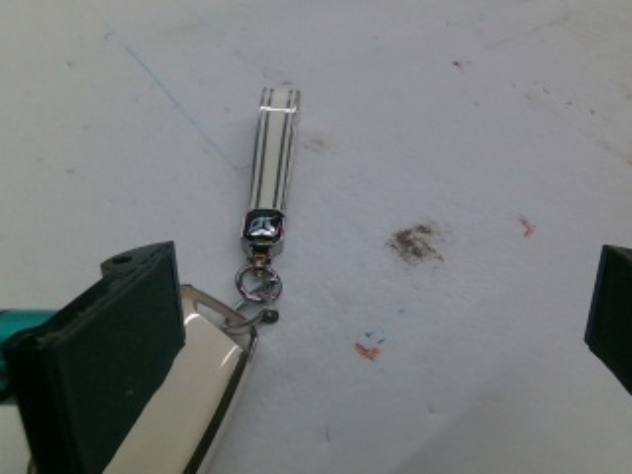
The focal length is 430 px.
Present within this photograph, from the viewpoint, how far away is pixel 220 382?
129mm

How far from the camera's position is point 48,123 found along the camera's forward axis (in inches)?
8.48

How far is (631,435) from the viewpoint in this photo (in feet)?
0.447

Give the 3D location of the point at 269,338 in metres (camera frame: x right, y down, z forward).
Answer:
(-0.016, 0.036, 0.152)

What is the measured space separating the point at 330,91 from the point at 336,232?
10.3cm

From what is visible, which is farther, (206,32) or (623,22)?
(623,22)

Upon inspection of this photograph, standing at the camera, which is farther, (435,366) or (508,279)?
(508,279)

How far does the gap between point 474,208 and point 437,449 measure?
109 millimetres

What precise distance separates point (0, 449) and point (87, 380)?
0.079 m

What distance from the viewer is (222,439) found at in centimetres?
12.9

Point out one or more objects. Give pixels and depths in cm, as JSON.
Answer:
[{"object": "silver key fob", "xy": [188, 395], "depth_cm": 12.6}]

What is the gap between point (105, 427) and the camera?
6.7cm

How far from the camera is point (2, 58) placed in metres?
0.247

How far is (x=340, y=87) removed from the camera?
9.86 inches

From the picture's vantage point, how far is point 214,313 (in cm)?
15.3

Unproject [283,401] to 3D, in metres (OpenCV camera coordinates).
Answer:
(-0.010, 0.053, 0.139)

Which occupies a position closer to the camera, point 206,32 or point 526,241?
point 526,241

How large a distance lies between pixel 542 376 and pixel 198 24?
28.2cm
